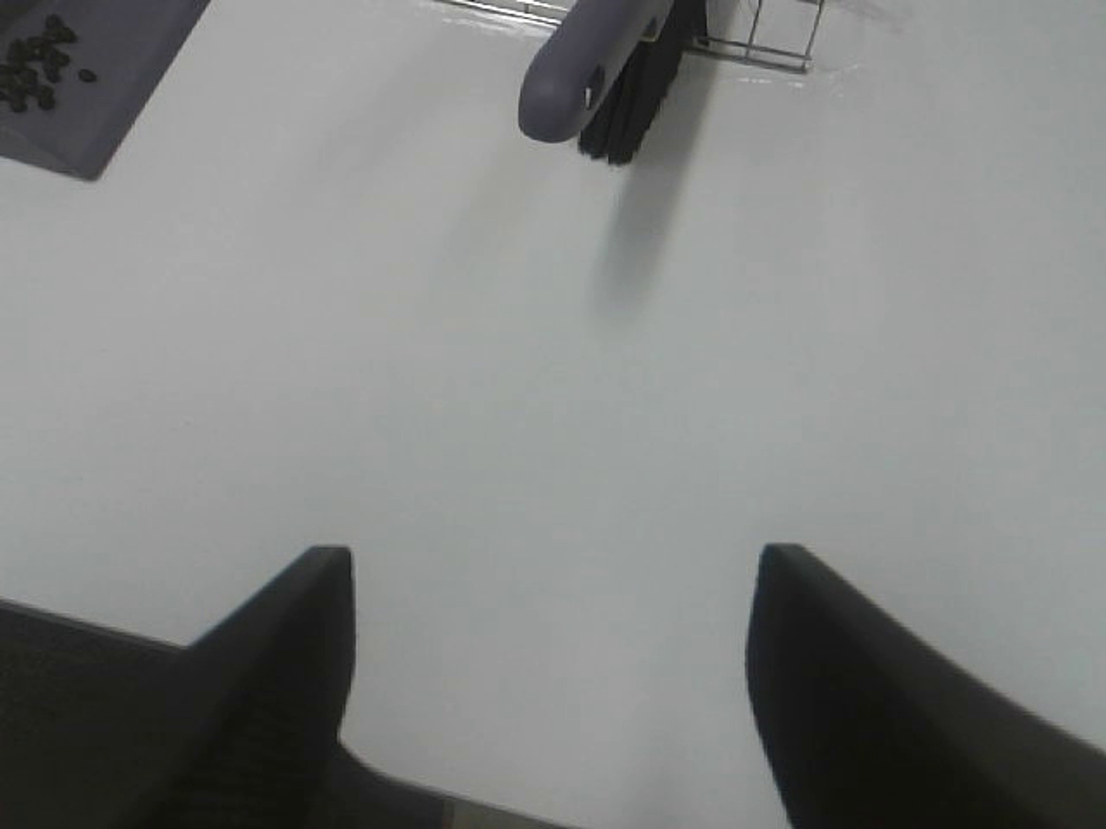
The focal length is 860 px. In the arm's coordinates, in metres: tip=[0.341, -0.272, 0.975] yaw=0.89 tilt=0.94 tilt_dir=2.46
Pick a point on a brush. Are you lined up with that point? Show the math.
Brush: at (597, 71)
Spot straight below the gripper: (533, 819)
Error right in the picture ≈ 0.021 m
Error up in the picture ≈ 0.241 m
Picture right, in the arm's axes = (cos(yaw), sin(yaw)) = (cos(0.89), sin(0.89)) = (0.629, 0.777)
Picture up, in the arm's axes = (-sin(yaw), cos(yaw)) = (-0.777, 0.629)
Move = error right × picture right + error up × picture up = 0.021 × (0.629, 0.777) + 0.241 × (-0.777, 0.629) = (-0.174, 0.168) m
Goal = tip + move = (0.341, -0.272) + (-0.174, 0.168) = (0.167, -0.104) m
Distance to move = √((-0.174)² + 0.168²) = 0.242 m
Lined up (within 0.02 m)? 0.242 ≥ 0.02, so no
